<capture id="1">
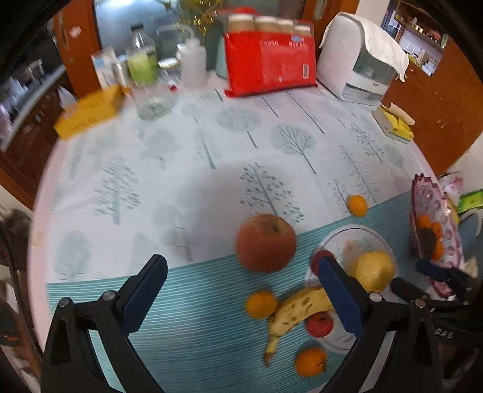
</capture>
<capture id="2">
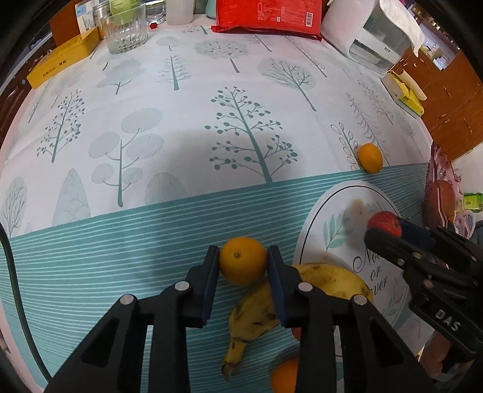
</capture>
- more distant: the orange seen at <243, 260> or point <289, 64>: point <289, 64>
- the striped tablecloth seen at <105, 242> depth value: 4.6 inches
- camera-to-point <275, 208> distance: 6.0 inches
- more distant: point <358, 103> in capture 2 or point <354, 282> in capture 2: point <358, 103> in capture 2
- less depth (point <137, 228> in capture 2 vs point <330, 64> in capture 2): point <137, 228> in capture 2
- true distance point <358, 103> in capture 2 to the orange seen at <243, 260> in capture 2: 12.7 inches
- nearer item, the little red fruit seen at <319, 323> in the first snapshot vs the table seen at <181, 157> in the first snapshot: the little red fruit
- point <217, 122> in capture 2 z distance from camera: 6.6 inches
